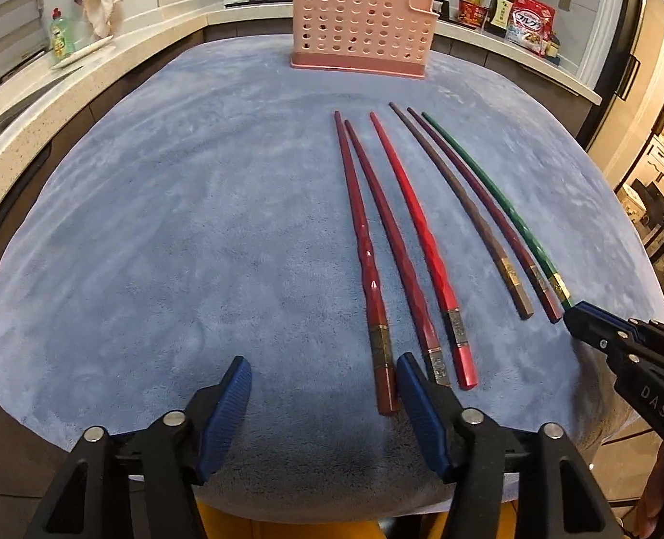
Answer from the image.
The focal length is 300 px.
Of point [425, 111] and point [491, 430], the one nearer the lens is point [491, 430].
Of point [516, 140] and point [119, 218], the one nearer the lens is point [119, 218].
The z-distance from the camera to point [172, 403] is 11 centimeters.
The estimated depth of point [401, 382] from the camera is 11 centimeters.
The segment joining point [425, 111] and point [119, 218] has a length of 30 centimeters.
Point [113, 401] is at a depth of 10 centimeters.
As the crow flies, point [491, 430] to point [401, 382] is 5 centimeters.
